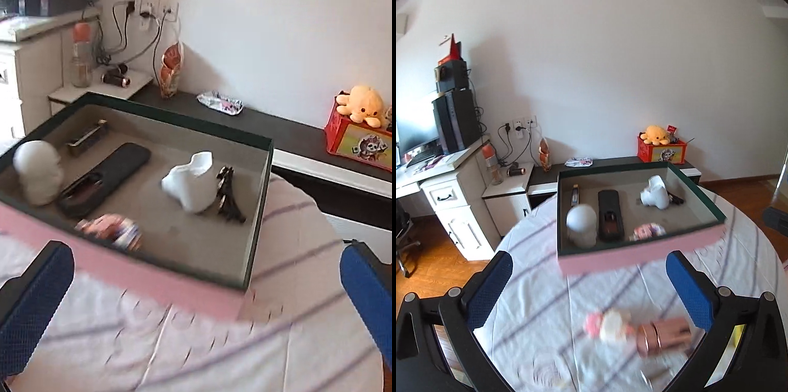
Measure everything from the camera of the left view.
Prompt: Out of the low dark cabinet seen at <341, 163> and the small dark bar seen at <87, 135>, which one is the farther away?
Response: The low dark cabinet is further.

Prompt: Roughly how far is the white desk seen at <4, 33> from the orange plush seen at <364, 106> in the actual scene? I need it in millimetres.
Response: 1290 mm

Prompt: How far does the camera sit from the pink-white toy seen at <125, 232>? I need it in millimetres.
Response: Looks like 289 mm.

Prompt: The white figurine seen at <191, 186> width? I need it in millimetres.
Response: Best guess: 56 mm.

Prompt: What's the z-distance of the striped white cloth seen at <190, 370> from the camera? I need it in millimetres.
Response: About 208 mm from the camera.

